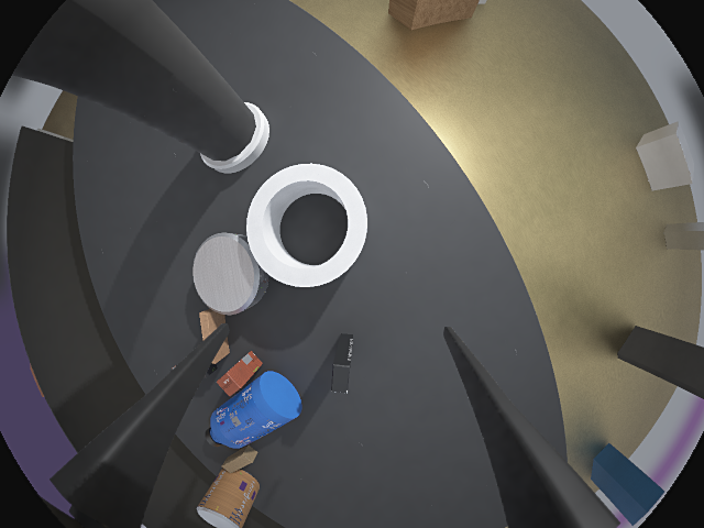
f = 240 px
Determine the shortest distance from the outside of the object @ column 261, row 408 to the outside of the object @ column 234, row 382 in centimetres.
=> 0.6
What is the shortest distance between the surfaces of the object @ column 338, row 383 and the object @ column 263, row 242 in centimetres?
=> 6.0
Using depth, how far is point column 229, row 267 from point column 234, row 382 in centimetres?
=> 11.4
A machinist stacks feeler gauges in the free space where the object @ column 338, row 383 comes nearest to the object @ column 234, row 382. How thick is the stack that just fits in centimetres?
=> 9.4
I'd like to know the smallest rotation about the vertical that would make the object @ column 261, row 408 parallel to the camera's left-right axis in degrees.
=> 41
